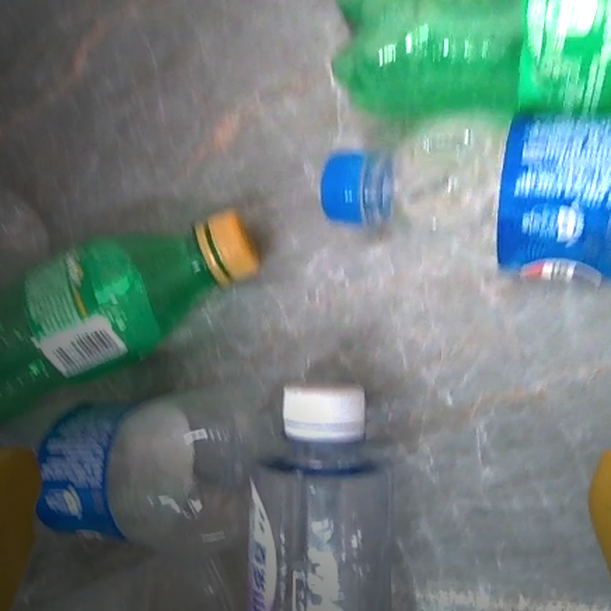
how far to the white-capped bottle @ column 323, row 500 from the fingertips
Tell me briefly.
It measures 10.6 cm.
